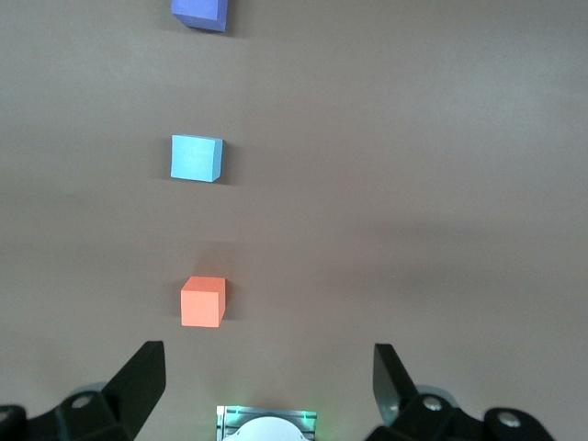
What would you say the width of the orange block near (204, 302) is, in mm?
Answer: Something like 72 millimetres.
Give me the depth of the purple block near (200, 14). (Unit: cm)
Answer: Roughly 45.9 centimetres.
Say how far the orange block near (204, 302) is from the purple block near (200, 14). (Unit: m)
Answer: roughly 0.415 metres
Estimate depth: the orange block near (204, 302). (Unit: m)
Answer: I'd say 0.569 metres.
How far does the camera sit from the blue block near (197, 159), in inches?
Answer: About 20.0 inches.
